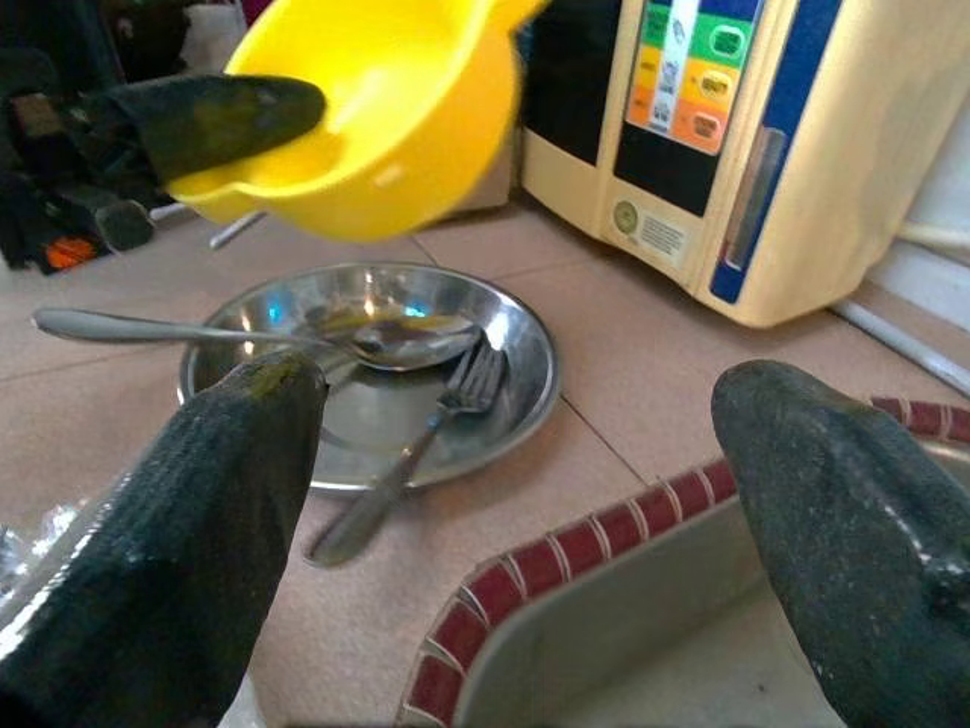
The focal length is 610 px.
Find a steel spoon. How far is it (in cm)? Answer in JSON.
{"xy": [409, 342], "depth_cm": 31.3}
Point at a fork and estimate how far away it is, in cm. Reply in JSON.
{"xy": [470, 393], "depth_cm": 28.6}
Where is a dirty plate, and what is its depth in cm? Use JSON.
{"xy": [375, 413], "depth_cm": 28.1}
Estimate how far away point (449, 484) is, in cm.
25.0
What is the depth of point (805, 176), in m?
0.27
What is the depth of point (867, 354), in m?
0.34
